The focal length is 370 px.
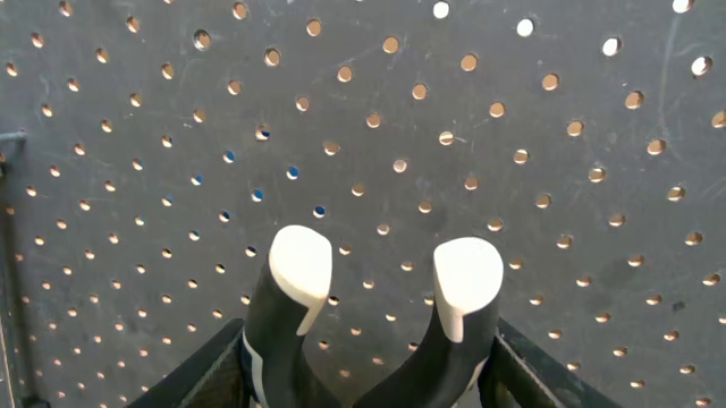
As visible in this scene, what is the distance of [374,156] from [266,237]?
0.057 m

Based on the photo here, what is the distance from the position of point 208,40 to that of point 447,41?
8.4 cm

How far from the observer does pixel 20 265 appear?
7.30 inches

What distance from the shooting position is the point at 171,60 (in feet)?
0.446

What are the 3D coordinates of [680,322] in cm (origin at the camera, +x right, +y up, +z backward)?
(12.2, -4.4, -13.7)

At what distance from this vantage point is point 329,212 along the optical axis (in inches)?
5.76

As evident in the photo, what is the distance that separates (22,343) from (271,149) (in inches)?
7.87

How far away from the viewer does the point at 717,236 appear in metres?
0.127

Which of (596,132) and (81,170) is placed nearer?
(596,132)

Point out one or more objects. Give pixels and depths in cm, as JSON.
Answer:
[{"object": "black perforated pegboard", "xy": [512, 135], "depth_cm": 12.6}]

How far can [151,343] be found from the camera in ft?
0.627

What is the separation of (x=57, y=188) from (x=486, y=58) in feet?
0.610

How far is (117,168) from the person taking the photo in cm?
15.4

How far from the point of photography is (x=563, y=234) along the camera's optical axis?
0.135 meters

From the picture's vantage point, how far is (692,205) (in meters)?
0.125

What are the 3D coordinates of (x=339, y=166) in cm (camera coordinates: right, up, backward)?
(-0.6, 1.5, -13.9)

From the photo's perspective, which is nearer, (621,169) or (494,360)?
(494,360)
